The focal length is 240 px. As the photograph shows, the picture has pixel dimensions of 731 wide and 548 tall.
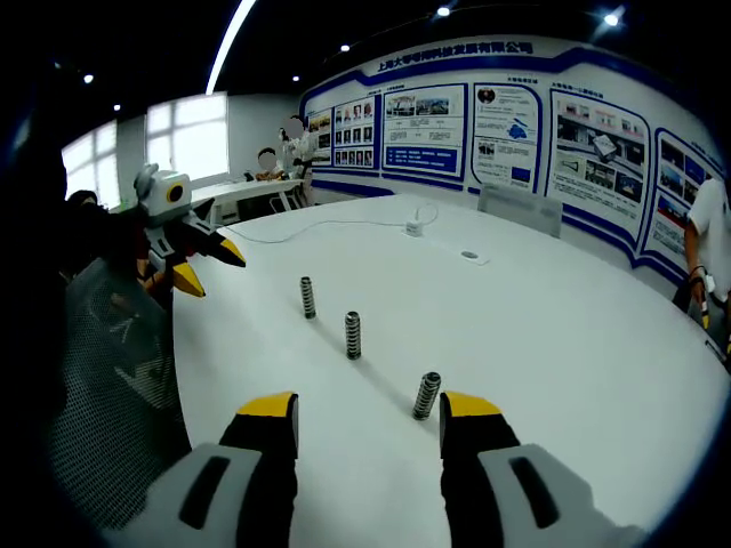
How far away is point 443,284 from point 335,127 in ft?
12.49

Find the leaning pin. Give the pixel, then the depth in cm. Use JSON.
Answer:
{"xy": [425, 395], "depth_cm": 17.8}

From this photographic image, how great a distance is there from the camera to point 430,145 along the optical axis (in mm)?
2227

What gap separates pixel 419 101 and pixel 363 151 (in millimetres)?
1147

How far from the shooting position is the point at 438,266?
47.5cm

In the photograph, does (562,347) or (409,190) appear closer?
(562,347)

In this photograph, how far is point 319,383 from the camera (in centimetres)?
22.9

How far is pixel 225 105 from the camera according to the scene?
2.69 meters

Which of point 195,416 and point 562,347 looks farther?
point 562,347

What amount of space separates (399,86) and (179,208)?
2.99 metres

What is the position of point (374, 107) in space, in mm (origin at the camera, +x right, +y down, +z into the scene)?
(58, -2271, 2558)

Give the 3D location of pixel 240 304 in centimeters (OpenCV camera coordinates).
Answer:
(-20.4, 3.5, 34.3)

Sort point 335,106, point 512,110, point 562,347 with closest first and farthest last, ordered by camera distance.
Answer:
1. point 562,347
2. point 512,110
3. point 335,106

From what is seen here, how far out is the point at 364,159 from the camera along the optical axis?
3047mm

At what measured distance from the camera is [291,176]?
2293 mm

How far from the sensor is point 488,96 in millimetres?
1499

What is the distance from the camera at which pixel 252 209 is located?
253.5 cm

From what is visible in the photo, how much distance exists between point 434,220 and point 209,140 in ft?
13.42
